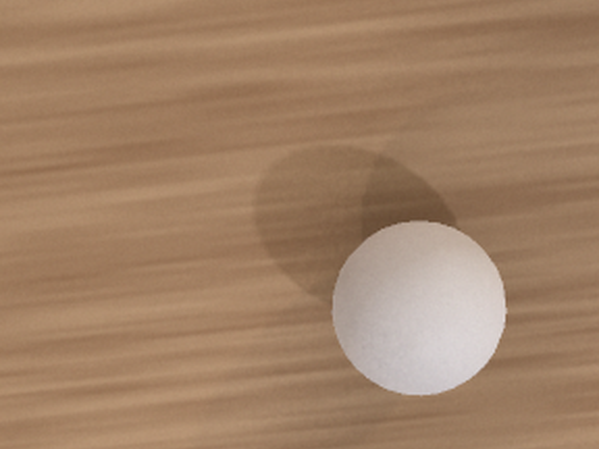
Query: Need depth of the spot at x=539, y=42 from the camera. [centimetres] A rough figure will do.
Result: 24
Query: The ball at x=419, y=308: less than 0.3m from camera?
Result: Yep.
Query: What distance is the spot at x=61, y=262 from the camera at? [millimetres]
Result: 280
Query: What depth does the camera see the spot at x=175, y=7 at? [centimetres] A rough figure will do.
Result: 25
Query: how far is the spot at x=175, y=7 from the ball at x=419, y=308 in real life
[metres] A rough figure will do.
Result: 0.09
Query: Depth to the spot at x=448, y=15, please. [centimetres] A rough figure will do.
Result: 24
